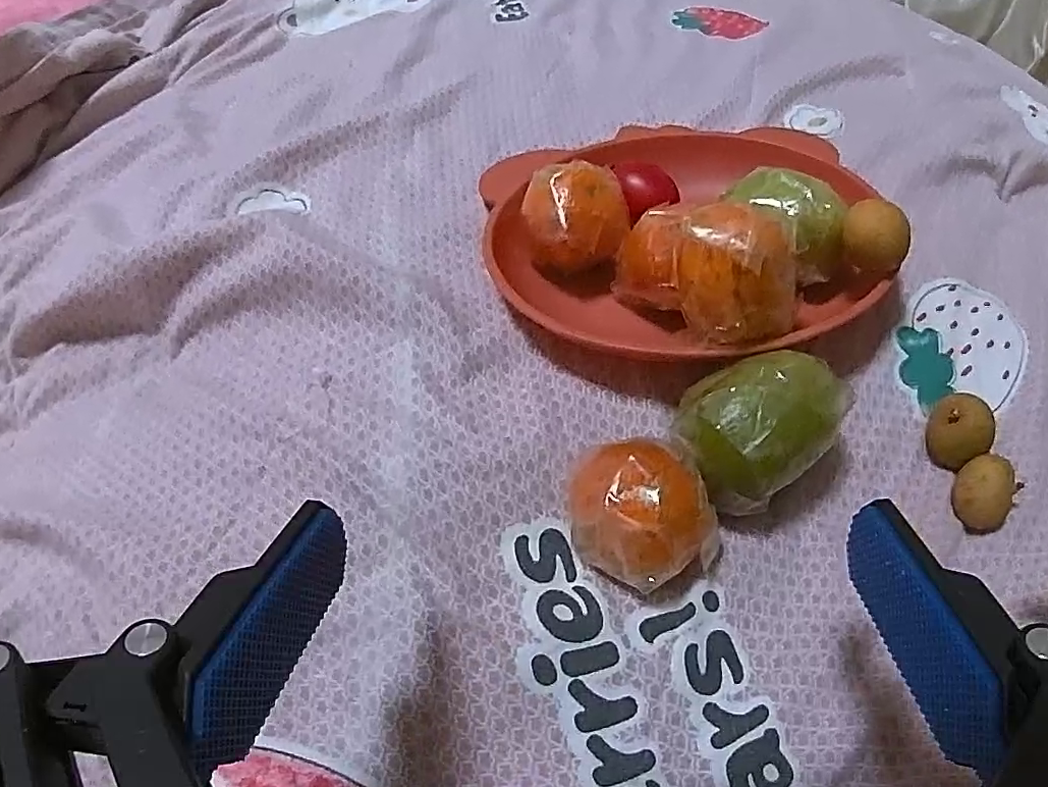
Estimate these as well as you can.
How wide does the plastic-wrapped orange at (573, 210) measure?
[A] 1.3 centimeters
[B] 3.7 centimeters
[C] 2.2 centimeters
[B] 3.7 centimeters
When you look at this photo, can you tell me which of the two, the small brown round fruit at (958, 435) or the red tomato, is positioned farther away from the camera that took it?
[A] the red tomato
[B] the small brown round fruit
[A] the red tomato
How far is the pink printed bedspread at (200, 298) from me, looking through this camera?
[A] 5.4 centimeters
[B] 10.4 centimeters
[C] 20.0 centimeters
[C] 20.0 centimeters
